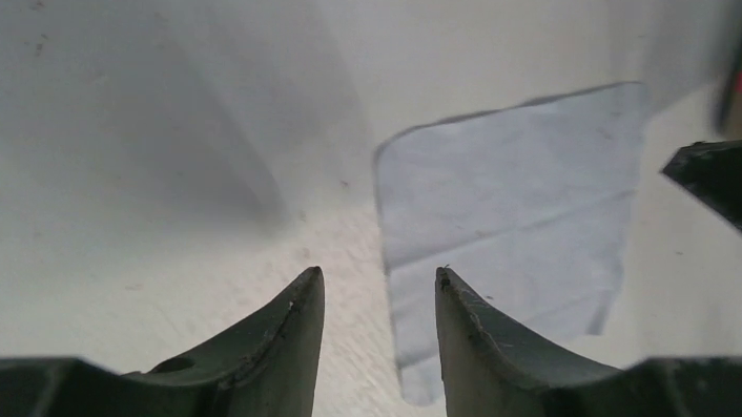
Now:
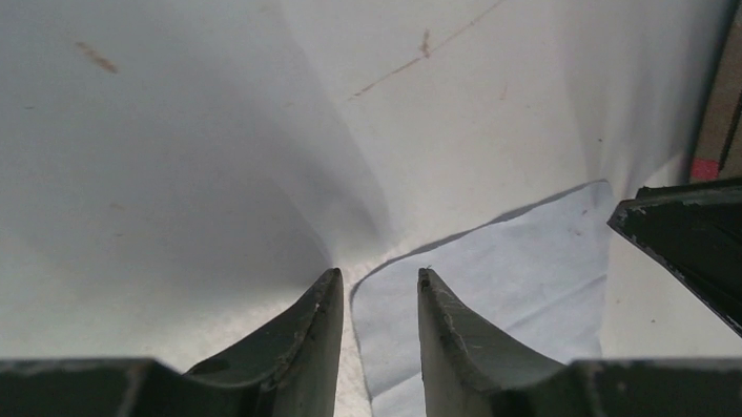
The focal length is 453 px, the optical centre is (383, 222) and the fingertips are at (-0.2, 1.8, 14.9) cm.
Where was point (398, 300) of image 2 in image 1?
[421, 171]
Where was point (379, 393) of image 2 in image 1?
[398, 267]
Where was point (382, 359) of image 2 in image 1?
[402, 233]
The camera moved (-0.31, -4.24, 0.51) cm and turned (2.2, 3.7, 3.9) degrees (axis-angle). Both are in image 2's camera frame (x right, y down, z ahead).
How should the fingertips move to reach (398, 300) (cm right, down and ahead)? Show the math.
Match in image 1: (421, 171)
Lens distortion: small
With the camera's turn undone = (421, 171) rotated by (-2.2, -3.7, -3.9) degrees = (389, 187)
Shift in y = 187 - 300 = -113 px
Pixels from centre = 187 - 222 = -35 px
Depth = (focal length · move down - pixels from centre · move ahead) / shift = (453 · (-4.24) - (-35) · 0.51) / (-113) = (-1920.72 - (-17.85)) / (-113) = -1902.87 / (-113) = 16.8 cm
Right of the camera = (x - centre x) · depth / focal length = (398 - 383) · 16.8 / 453 = 0.6 cm
Down from the camera = (y - centre y) · depth / focal length = (300 - 222) · 16.8 / 453 = 2.9 cm
From the fingertips = (right, down, depth) - fingertips = (0.6, 2.9, 16.8) - (-0.2, 1.8, 14.9) = (0.8, 1.1, 1.9) cm
Is that point where the fingertips would close? no
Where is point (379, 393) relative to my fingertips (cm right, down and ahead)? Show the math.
Match in image 1: (398, 267)
Lens distortion: small
With the camera's turn undone = (398, 267) rotated by (-2.2, -3.7, -3.9) degrees = (372, 284)
Shift in y = 284 - 393 = -109 px
Pixels from centre = 284 - 222 = 62 px
Depth = (focal length · move down - pixels from centre · move ahead) / shift = (453 · (-4.24) - 62 · 0.51) / (-109) = (-1920.72 - 31.62) / (-109) = -1952.34 / (-109) = 17.9 cm
Right of the camera = (x - centre x) · depth / focal length = (379 - 383) · 17.9 / 453 = -0.2 cm
Down from the camera = (y - centre y) · depth / focal length = (393 - 222) · 17.9 / 453 = 6.8 cm
From the fingertips = (right, down, depth) - fingertips = (-0.2, 6.8, 17.9) - (-0.2, 1.8, 14.9) = (0.0, 5.0, 3.0) cm
Is that point where the fingertips would close? no
